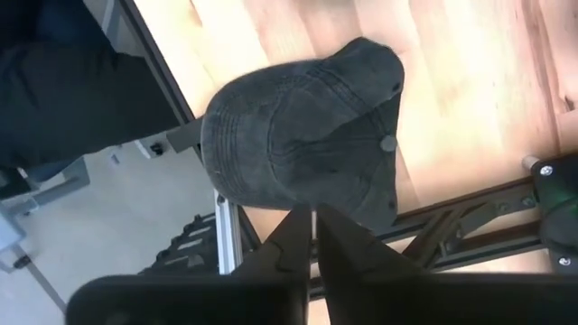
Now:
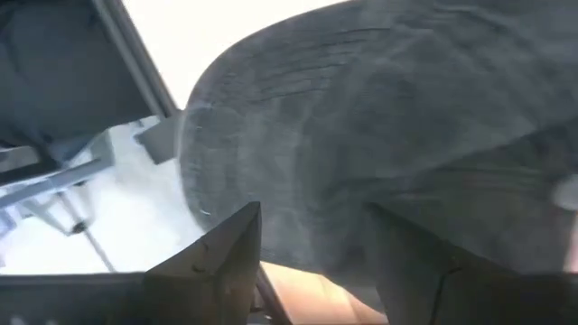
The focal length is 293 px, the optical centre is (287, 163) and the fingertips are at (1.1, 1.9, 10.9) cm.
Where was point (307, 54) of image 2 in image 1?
[270, 87]
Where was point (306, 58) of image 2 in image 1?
[269, 89]
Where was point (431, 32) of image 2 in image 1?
[318, 79]
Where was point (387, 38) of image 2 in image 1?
[304, 80]
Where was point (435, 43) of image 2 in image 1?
[319, 83]
